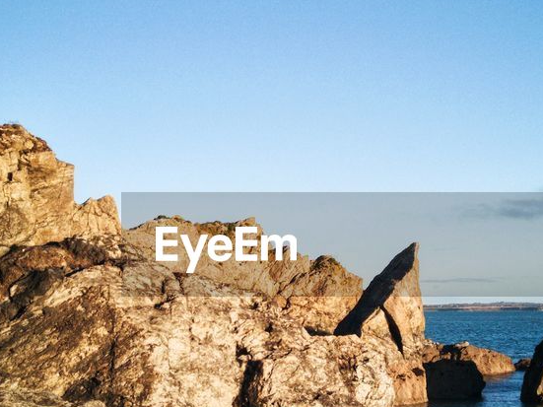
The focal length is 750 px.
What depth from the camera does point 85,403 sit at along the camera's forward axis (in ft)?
18.9

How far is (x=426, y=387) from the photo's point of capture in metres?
41.1

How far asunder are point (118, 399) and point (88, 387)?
279 mm

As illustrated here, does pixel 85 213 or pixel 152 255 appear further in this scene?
pixel 85 213

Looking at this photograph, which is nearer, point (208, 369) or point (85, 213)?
point (208, 369)

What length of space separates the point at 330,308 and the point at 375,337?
155 inches

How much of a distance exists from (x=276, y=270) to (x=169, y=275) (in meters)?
35.8

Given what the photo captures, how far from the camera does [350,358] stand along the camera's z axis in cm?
715

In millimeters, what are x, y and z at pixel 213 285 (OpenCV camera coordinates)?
(-583, 844, 7628)

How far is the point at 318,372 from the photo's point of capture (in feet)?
22.0

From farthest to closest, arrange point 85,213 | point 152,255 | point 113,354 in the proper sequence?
point 85,213 → point 152,255 → point 113,354

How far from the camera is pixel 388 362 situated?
38.7m

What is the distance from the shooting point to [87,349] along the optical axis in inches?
249

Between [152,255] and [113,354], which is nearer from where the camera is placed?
[113,354]

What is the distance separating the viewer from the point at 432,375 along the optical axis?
41808 millimetres

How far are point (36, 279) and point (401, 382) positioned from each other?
35.1 meters

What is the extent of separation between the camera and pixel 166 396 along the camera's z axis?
6124mm

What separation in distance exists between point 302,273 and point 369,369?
36.1m

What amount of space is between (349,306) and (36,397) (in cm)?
3895

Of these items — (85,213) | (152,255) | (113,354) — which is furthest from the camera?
(85,213)

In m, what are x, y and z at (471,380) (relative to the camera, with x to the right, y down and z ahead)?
(11.32, 10.05, 41.25)

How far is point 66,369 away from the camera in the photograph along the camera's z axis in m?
6.19

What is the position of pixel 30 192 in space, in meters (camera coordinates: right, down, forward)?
(-3.18, -0.12, 10.13)
